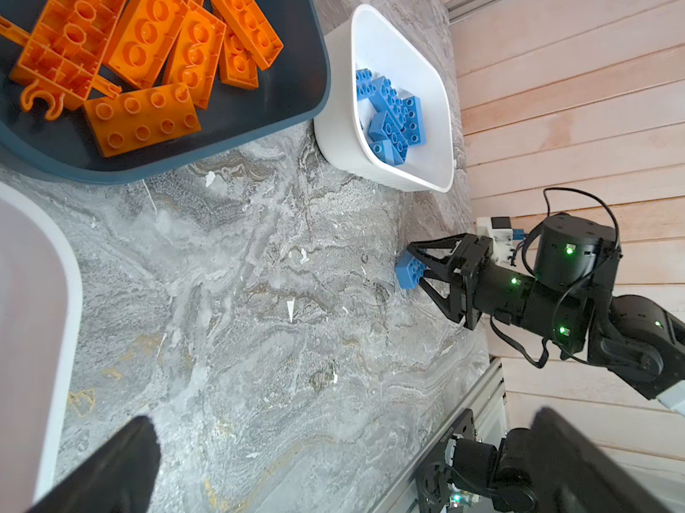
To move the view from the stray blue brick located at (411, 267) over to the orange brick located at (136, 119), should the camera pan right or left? Left.
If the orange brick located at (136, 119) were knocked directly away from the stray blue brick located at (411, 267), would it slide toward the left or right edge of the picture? Left.
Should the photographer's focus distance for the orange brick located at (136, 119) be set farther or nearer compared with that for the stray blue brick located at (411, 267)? Nearer.
